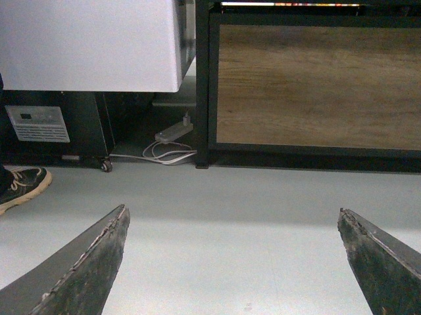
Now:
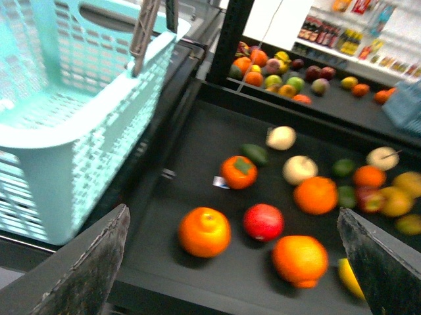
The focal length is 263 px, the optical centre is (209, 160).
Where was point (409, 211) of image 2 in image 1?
out of view
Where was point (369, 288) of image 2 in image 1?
on the gripper
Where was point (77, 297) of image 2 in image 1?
on the gripper
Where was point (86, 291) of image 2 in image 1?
on the gripper
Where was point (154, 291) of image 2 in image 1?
out of view
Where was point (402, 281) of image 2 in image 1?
on the gripper
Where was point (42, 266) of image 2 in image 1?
on the gripper
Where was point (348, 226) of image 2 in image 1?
on the gripper
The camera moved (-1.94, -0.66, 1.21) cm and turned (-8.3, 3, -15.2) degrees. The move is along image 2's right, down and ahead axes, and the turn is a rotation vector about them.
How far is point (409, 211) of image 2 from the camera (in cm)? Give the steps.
Match in image 1: out of view, so can't triangulate
Depth by eye ≈ 79.9 cm
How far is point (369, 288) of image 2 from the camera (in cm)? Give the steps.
Match in image 1: it moves with the camera, so can't triangulate
Depth by eye ≈ 8.4 cm
